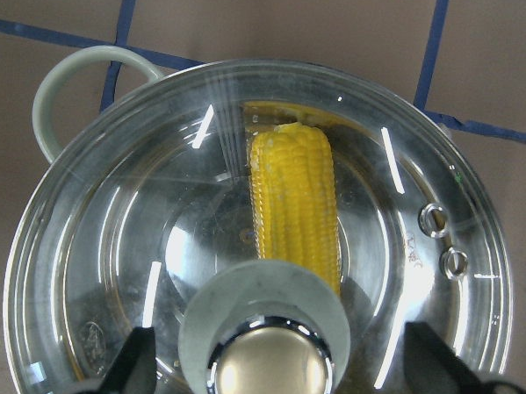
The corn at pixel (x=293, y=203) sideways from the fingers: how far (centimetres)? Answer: right by 1.5
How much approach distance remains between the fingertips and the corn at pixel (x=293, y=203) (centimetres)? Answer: 7.6
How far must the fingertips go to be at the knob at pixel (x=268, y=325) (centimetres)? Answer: 2.9
